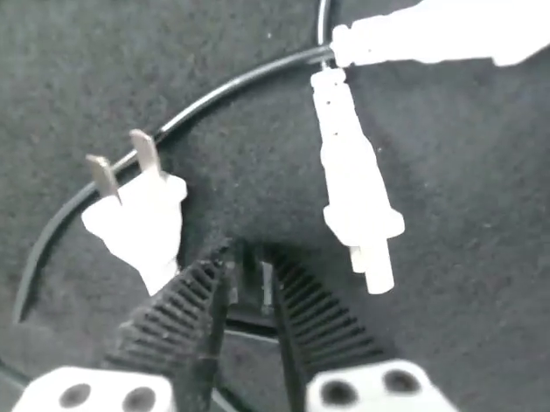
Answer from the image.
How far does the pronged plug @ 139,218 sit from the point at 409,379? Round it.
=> 7 centimetres
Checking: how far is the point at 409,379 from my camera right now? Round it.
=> 7 centimetres
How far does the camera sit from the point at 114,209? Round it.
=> 10 centimetres
